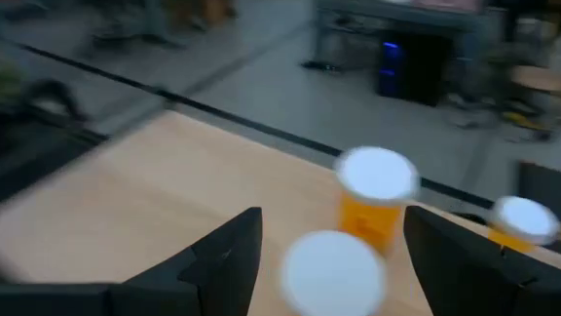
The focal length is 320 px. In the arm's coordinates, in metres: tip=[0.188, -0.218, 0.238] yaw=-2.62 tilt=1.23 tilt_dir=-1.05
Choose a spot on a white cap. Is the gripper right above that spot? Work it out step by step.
White cap: at (332, 268)
Going straight down, the gripper lands at: (327, 275)
Error right in the picture ≈ 0.002 m
Error up in the picture ≈ 0.002 m
Picture right, in the arm's axes = (cos(yaw), sin(yaw)) = (cos(-2.62), sin(-2.62)) = (-0.867, -0.498)
Picture up, in the arm's axes = (-sin(yaw), cos(yaw)) = (0.498, -0.867)
Move = error right × picture right + error up × picture up = 0.002 × (-0.867, -0.498) + 0.002 × (0.498, -0.867) = (-0.001, -0.003) m
Goal = tip + move = (0.188, -0.218) + (-0.001, -0.003) = (0.187, -0.221) m
Length of the move = √((-0.001)² + (-0.003)²) = 0.003 m
Lined up (within 0.02 m)? 0.003 < 0.02, so yes
